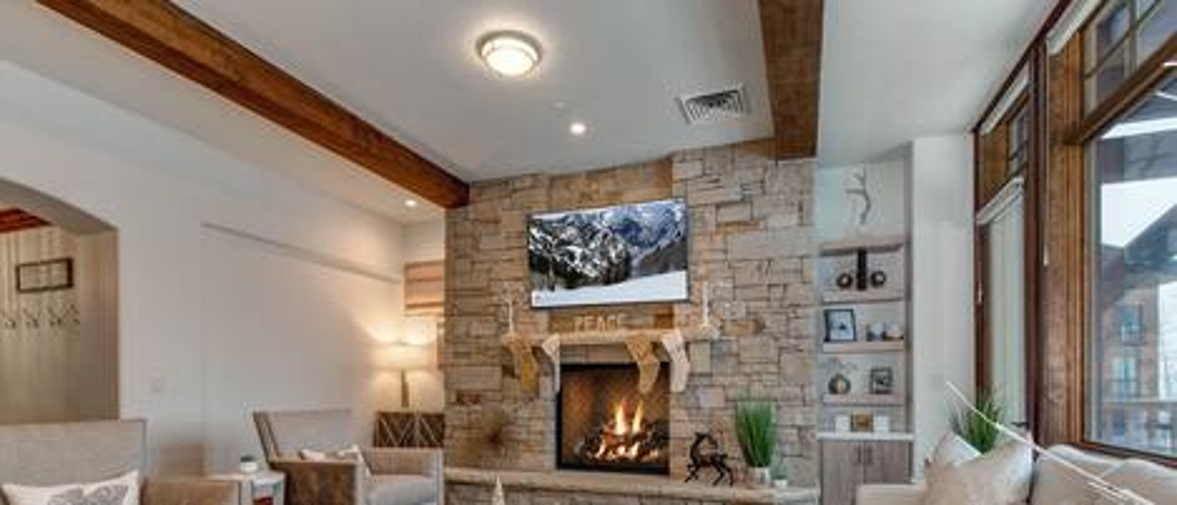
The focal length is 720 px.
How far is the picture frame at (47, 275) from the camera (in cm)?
521.9
